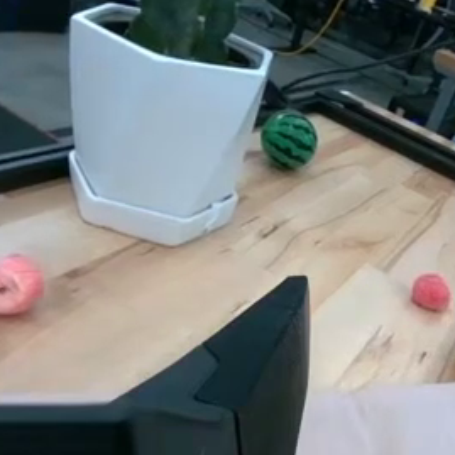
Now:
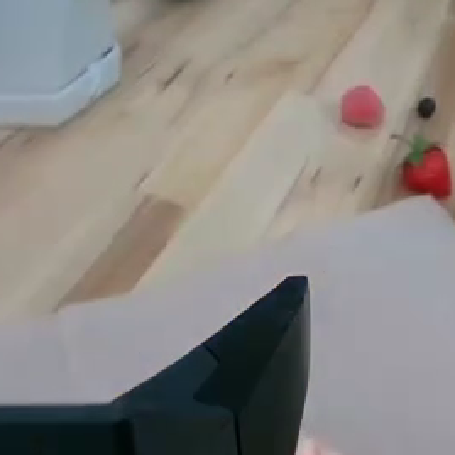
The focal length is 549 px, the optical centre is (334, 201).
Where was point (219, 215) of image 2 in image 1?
hidden
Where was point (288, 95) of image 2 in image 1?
[365, 269]
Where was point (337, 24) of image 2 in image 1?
[408, 222]
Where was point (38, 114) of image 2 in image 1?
[163, 231]
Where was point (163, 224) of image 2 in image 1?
hidden
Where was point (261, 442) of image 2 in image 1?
on the gripper
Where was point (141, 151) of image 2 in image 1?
[239, 283]
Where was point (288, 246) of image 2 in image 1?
[360, 396]
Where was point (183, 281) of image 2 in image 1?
hidden
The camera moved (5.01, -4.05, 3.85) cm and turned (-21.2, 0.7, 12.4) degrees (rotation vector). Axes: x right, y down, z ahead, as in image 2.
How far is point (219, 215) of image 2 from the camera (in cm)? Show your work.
In image 1: hidden, so can't triangulate
Depth by eye ≈ 32.8 cm
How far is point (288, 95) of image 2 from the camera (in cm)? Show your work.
In image 1: (365, 269)
Lens distortion: small
With the camera's turn undone = (365, 269) rotated by (21.2, -0.7, -12.4) degrees = (351, 56)
Disparity in x = 351 − 288 = 63 px
Pixels from centre = 351 − 334 = 17 px
Depth = (focal length × move right − pixels from centre × move ahead) / disparity = (549 × 5.01 − 17 × 3.85) / 63 = (2750.49 − 65.45) / 63 = 2685.04 / 63 = 42.6 cm
